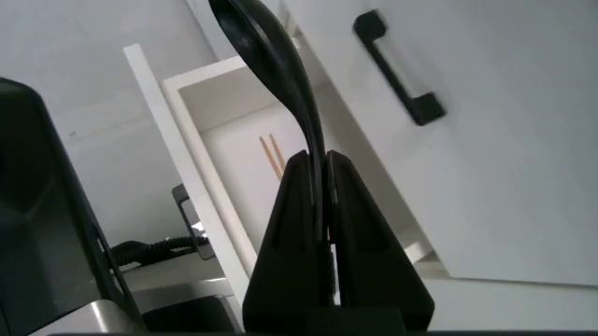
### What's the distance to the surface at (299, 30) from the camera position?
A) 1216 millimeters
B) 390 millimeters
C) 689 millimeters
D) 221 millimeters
B

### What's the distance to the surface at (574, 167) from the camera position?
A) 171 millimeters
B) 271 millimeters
A

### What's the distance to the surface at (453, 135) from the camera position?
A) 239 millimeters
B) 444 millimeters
A

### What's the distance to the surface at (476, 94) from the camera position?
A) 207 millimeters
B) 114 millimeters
A

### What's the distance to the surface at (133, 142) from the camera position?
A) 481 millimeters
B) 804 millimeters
B

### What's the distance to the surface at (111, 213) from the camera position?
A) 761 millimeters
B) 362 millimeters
A

